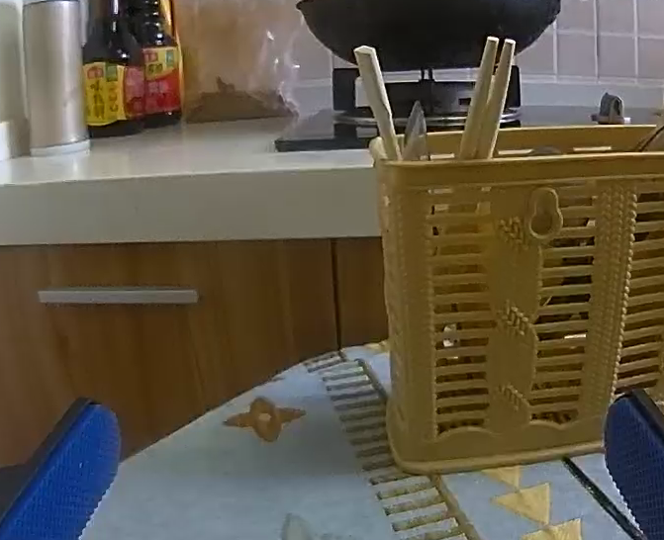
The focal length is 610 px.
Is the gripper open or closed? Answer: The gripper is open, with its two blue fingers spread apart.
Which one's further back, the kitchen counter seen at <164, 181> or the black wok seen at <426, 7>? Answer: The black wok.
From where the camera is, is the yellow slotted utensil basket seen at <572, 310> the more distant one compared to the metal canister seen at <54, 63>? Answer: No.
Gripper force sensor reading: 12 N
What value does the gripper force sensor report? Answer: The gripper force sensor reports 12 N.
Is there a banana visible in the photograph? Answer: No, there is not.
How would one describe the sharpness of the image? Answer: Somewhat soft and slightly blurry.
